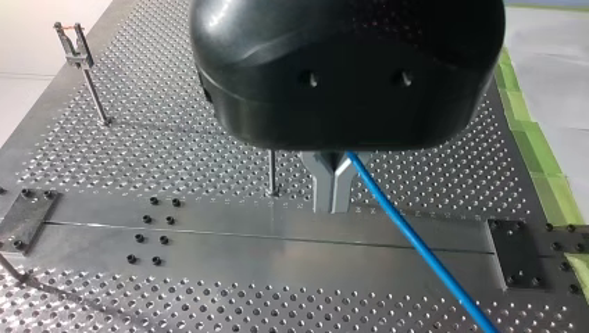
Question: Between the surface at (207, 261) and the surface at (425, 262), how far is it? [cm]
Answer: 26.7 centimeters.

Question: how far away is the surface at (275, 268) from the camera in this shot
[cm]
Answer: 51.0 centimeters.

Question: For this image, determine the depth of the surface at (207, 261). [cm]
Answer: 51.4 centimeters.

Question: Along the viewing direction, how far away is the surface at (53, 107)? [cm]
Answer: 70.0 centimeters.

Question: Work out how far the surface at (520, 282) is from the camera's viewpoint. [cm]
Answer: 50.2 centimeters.

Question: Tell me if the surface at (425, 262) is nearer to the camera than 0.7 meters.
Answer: Yes.

